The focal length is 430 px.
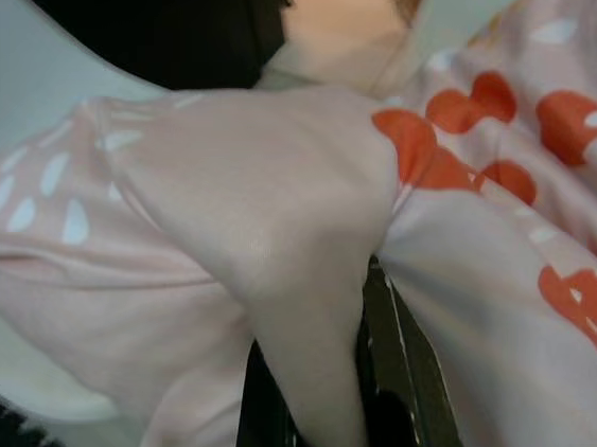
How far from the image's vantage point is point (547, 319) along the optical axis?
88 millimetres

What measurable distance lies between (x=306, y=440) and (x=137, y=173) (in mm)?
63

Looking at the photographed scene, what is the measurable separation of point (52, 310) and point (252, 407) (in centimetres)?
8.3

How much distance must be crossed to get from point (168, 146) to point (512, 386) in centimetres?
8.6

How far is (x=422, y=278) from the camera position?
9.6cm

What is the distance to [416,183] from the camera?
107 mm

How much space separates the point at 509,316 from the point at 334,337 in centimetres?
4.4

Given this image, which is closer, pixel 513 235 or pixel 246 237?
pixel 246 237

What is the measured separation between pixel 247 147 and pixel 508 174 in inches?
3.72

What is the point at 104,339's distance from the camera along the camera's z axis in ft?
0.378

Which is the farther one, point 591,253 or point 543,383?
point 591,253

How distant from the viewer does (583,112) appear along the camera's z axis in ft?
0.436

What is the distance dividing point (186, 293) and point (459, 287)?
6.1 centimetres

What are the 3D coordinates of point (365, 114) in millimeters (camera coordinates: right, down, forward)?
(19, -30, 118)

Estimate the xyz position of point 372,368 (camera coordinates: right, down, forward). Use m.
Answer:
(0.011, 0.022, 0.066)

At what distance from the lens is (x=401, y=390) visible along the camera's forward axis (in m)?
0.064

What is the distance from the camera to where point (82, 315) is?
117 mm

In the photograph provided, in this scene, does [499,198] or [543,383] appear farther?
[499,198]

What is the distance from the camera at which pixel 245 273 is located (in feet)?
0.218

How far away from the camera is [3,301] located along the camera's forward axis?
12.6 centimetres

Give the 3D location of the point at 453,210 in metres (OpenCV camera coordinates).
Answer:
(0.037, -0.003, 0.104)
